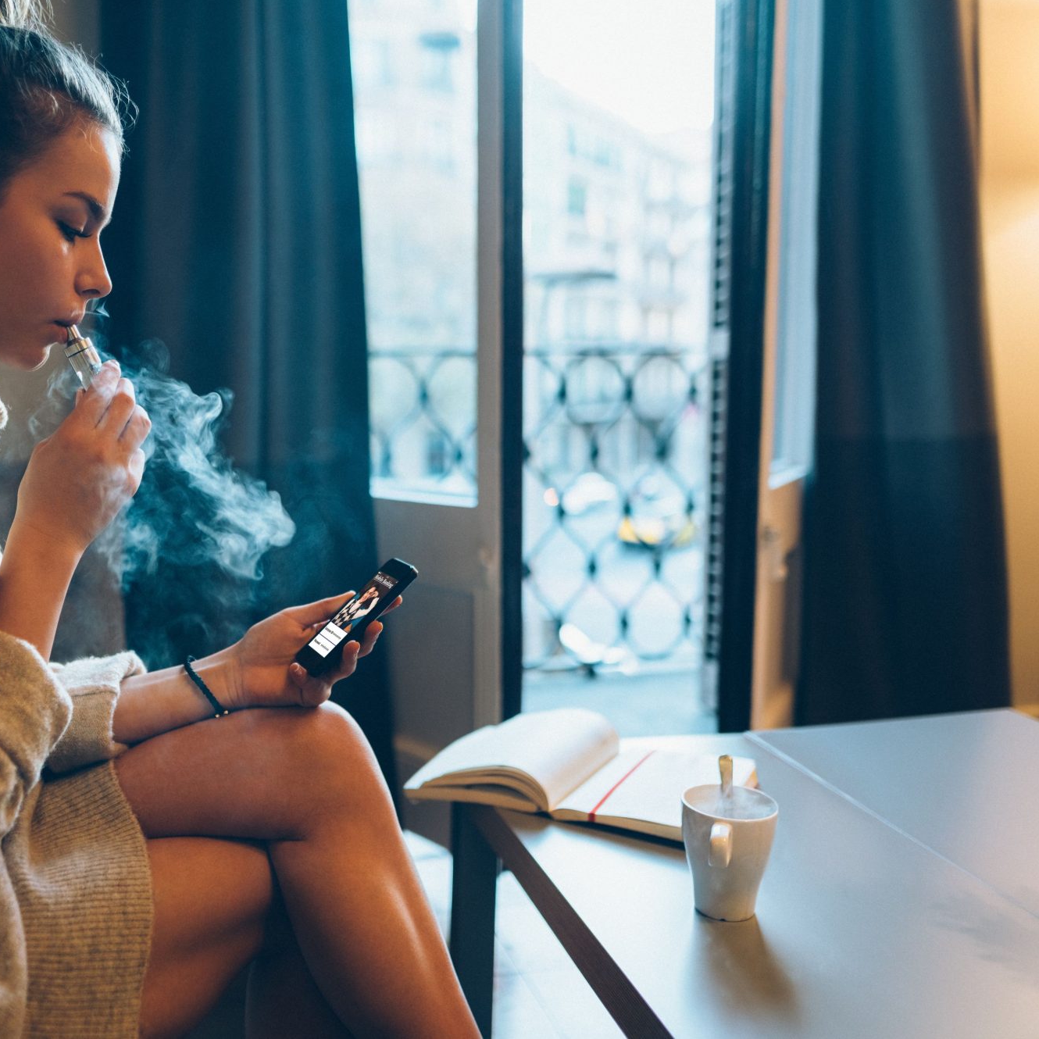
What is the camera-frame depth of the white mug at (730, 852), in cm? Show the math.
Edges: (733, 785), (733, 921)
Physical size across the view ~ 12.4 cm
Size in pixels = 921 - 785 = 136 px
Focal length ~ 1040 px
Depth = focal length * physical size / size in pixels = 1040 * 12.4 / 136 = 94.8 cm
